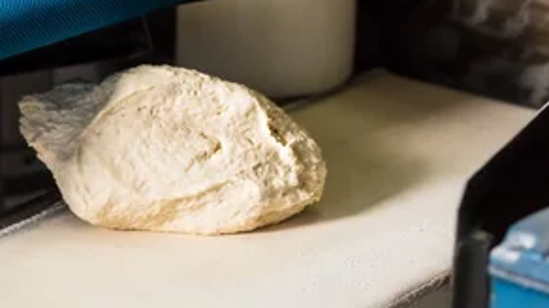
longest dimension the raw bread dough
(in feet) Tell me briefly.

About 0.7 feet, I think.

